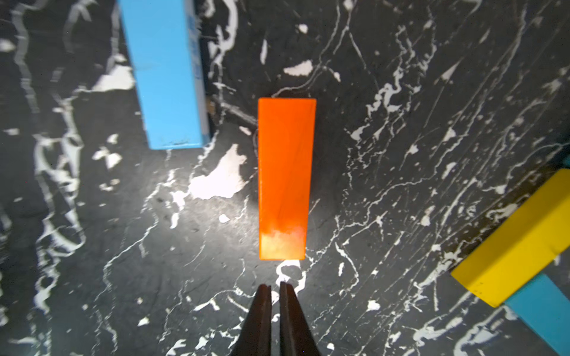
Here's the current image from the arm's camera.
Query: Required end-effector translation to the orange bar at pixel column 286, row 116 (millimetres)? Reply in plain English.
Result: 4 mm to the right, 70 mm up and 40 mm forward, relative to the hand.
